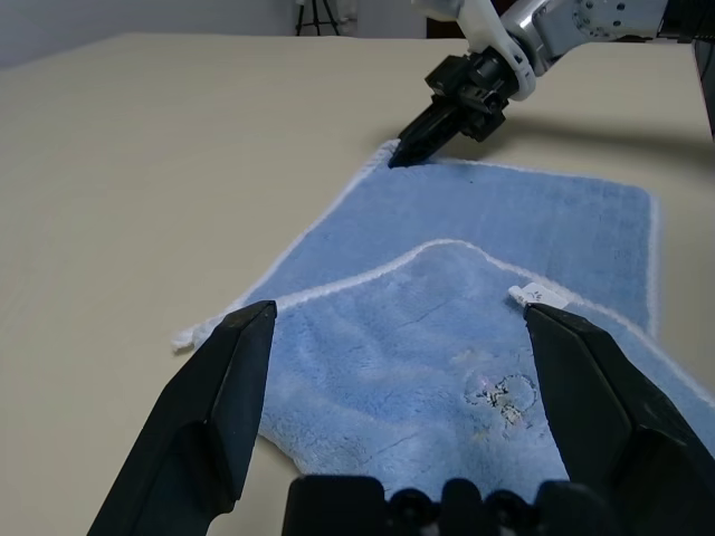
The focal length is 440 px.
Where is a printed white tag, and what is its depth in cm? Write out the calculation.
Position in the image: (532, 293)
Edges: (508, 292), (562, 297)
Apparent size = √((562 - 508)² + (297 - 292)²) = 54 px
True size ≈ 3.0 cm
Distance = focal length × true size / apparent size = 440 × 3.0 / 54 = 24.4 cm
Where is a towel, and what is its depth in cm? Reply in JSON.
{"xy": [403, 384], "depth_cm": 20.4}
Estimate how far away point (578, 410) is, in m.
0.090
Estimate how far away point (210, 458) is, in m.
0.077
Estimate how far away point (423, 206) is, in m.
0.334
